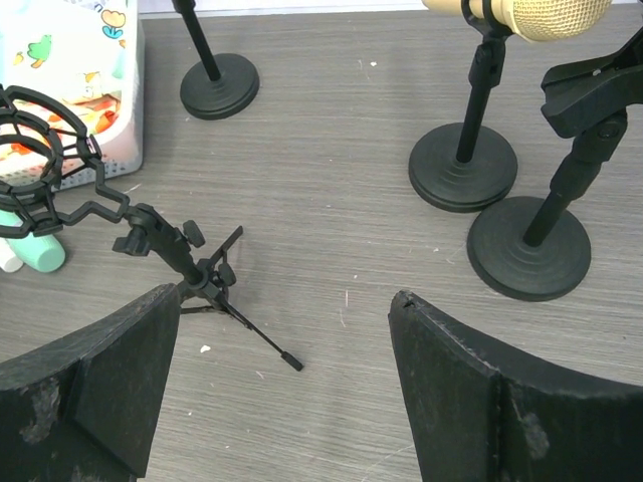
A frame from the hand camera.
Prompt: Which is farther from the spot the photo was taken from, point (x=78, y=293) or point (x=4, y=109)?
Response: Point (x=78, y=293).

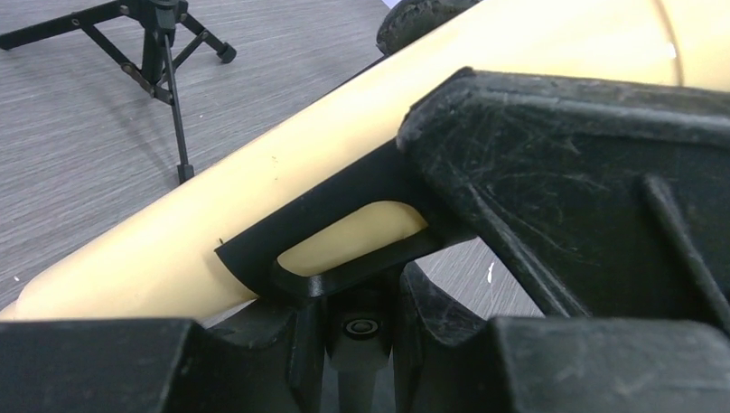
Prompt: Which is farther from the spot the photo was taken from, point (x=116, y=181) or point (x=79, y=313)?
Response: Point (x=116, y=181).

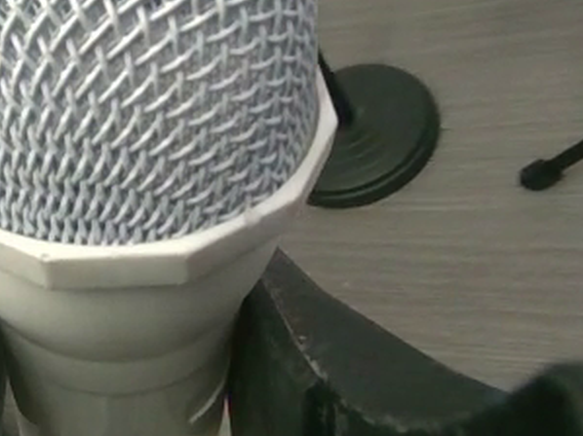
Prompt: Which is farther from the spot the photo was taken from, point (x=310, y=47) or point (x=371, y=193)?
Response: Point (x=371, y=193).

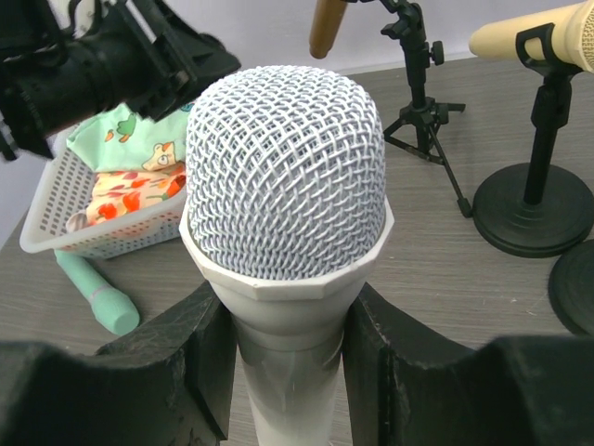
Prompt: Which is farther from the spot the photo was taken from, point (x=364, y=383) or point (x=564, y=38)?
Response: Point (x=564, y=38).

